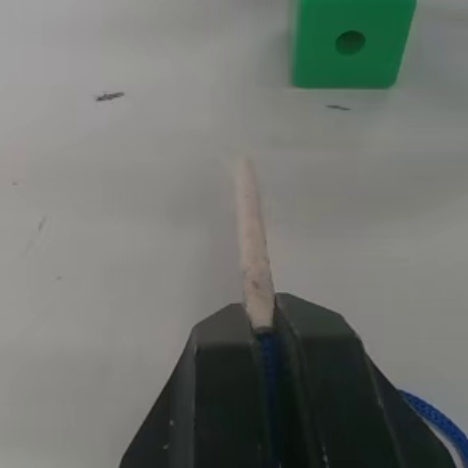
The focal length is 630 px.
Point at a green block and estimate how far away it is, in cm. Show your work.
Pixel: (350, 11)
Opposite edges: (293, 11), (414, 11)
Apparent span = 414 - 293 = 121 px
Physical span ~ 3.0 cm
Distance from the camera = focal length * physical span / apparent span = 630 * 3.0 / 121 = 15.6 cm
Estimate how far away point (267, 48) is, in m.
0.189
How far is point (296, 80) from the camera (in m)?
0.175
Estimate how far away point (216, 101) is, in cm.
17.7
